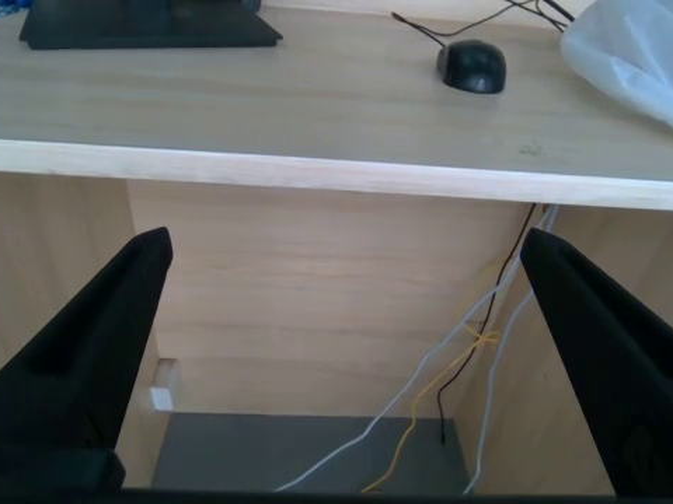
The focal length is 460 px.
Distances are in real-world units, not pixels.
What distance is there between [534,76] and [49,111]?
1.270ft

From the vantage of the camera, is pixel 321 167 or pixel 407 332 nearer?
pixel 321 167

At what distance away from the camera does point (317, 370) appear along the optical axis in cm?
104.4

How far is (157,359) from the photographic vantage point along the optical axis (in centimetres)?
96.2

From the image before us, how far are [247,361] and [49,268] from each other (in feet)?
1.94

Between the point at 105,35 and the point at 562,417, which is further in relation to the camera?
the point at 562,417

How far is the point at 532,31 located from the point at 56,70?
1.859 feet

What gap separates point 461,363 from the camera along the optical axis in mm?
1033

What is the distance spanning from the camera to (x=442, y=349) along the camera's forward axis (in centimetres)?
100.5

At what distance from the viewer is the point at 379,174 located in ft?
0.70

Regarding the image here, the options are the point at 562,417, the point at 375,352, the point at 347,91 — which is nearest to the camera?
the point at 347,91

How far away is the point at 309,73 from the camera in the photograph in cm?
35.1

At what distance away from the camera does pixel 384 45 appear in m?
0.46

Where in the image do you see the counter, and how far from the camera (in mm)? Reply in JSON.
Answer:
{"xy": [331, 119], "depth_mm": 264}

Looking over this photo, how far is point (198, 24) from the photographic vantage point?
0.42m

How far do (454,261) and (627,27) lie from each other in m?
0.56

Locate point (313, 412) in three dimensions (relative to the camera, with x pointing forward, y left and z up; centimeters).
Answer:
(114.8, 6.2, -41.4)

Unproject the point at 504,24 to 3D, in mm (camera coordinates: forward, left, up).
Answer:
(630, -229, 313)
